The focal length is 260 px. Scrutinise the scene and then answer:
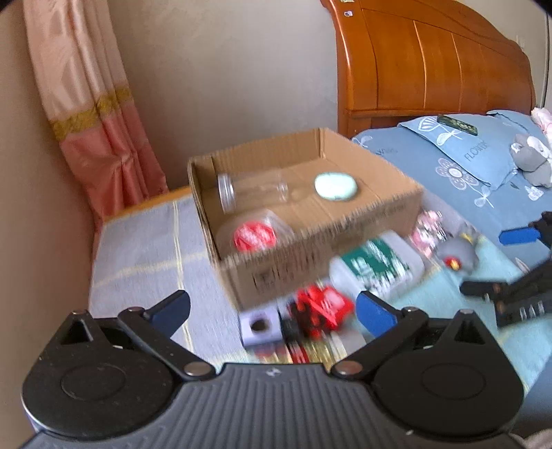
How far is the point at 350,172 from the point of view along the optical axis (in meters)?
0.413

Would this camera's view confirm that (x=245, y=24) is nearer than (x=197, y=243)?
No

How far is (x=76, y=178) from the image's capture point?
54.5 centimetres

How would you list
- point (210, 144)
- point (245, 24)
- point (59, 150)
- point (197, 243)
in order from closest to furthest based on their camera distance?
1. point (197, 243)
2. point (59, 150)
3. point (245, 24)
4. point (210, 144)

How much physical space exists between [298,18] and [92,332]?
103.4cm

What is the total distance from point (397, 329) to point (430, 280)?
0.776 feet

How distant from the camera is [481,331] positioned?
0.214ft

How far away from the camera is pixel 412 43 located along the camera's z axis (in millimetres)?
682

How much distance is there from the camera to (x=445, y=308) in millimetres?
232

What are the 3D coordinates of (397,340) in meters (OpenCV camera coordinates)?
(0.040, 0.034, 0.070)

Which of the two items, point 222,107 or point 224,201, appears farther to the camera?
point 222,107

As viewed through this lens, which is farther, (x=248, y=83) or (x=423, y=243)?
(x=248, y=83)

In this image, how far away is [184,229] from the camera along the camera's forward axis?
37.2 centimetres

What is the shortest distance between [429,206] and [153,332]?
42.0 cm

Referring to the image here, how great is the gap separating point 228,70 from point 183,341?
34.20 inches

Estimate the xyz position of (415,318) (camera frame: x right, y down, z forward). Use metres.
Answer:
(0.054, 0.033, 0.084)

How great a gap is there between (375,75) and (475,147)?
41.9cm

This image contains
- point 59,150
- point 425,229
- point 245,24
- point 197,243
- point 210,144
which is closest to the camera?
point 425,229

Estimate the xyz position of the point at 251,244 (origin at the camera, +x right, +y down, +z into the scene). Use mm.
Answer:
(-23, 13, 261)

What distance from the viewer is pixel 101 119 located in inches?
18.61

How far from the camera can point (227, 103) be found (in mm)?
847

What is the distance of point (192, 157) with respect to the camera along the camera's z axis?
0.938 m

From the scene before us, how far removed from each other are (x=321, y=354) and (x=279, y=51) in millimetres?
950
